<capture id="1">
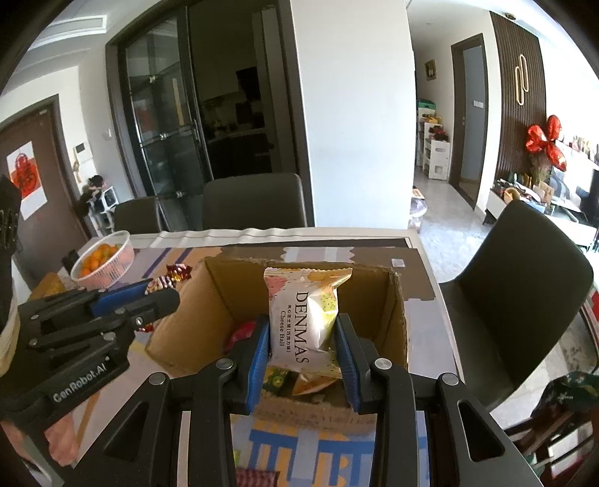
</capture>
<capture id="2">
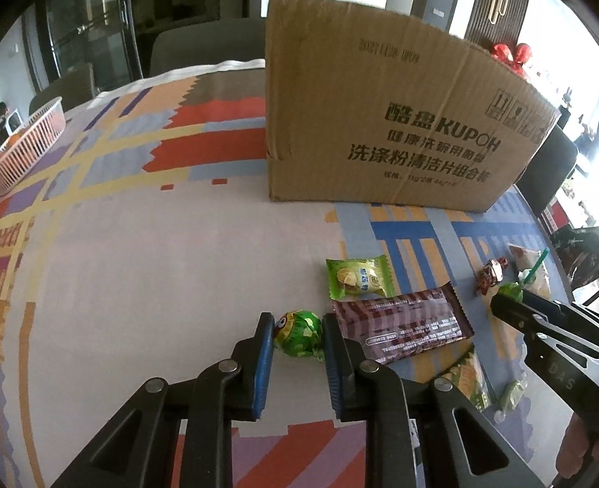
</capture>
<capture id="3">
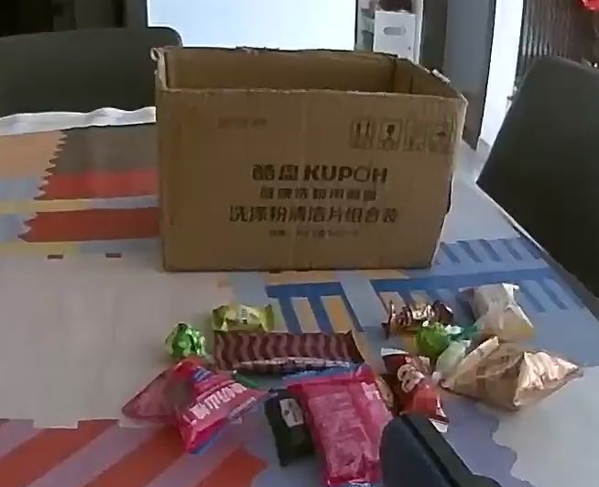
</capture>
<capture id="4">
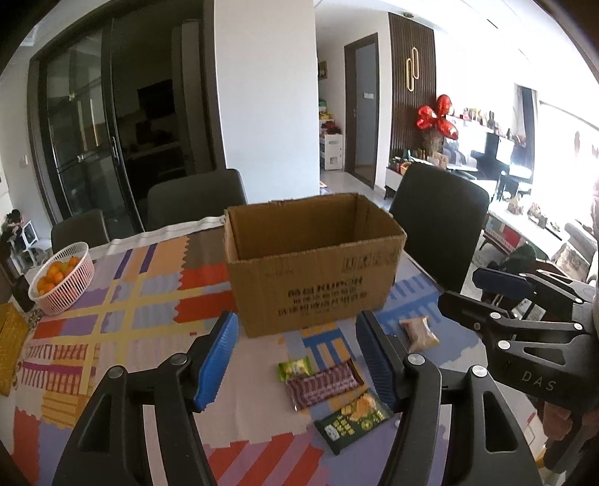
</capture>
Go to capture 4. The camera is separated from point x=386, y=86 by 1997 mm.
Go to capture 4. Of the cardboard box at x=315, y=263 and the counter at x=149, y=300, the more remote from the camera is the counter.
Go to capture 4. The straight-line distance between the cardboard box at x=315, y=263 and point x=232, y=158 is 1231 mm.
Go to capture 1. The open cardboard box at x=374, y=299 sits 253 mm from the camera.
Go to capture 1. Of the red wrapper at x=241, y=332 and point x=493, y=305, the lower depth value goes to the red wrapper at x=241, y=332.
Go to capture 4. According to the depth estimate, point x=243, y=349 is 308 mm from the camera.
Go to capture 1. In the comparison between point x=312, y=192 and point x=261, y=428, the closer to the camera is point x=261, y=428.
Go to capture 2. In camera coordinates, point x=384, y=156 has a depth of 151 mm.
